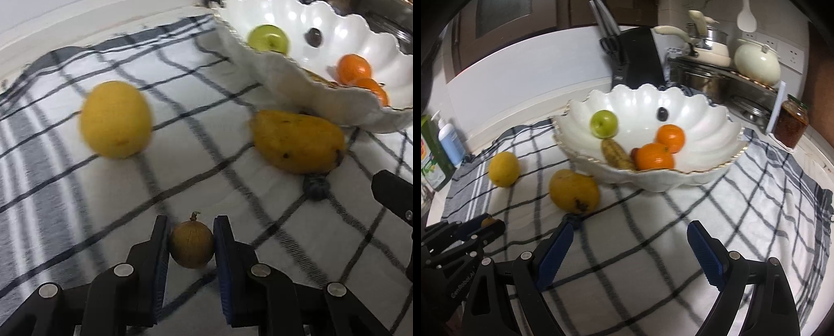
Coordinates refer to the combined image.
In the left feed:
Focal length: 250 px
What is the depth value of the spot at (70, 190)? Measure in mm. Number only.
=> 165
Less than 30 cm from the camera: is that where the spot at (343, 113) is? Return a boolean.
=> true
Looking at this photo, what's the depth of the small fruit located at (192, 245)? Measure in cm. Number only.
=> 10.6
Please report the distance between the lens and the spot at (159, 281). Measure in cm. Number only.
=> 7.7
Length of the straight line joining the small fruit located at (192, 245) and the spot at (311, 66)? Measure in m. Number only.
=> 0.282
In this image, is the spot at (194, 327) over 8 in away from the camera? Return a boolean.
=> false
